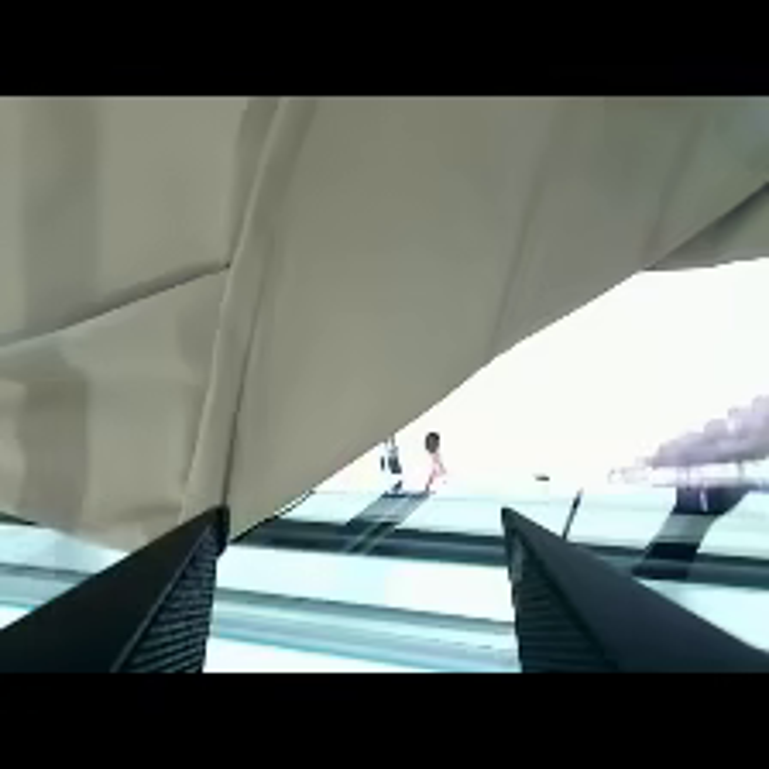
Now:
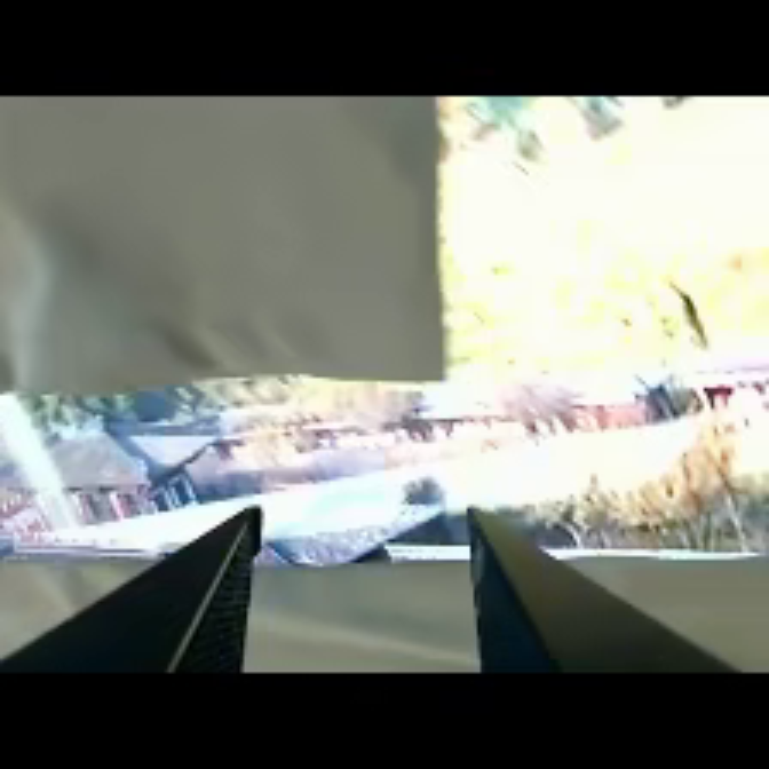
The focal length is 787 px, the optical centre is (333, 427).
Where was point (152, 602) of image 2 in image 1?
on the gripper
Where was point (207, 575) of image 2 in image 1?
on the gripper
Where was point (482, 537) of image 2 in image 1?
on the gripper
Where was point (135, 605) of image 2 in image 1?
on the gripper
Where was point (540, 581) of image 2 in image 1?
on the gripper
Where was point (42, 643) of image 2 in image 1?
on the gripper
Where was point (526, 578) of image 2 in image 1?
on the gripper
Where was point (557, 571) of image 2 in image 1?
on the gripper
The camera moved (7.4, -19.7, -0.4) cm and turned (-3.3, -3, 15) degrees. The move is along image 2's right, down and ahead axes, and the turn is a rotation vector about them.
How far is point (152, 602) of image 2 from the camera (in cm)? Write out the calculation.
Same point in image 1: it moves with the camera, so can't triangulate
Estimated depth ≈ 12.0 cm
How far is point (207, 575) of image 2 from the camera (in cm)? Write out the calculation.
Same point in image 1: it moves with the camera, so can't triangulate
Estimated depth ≈ 13.1 cm
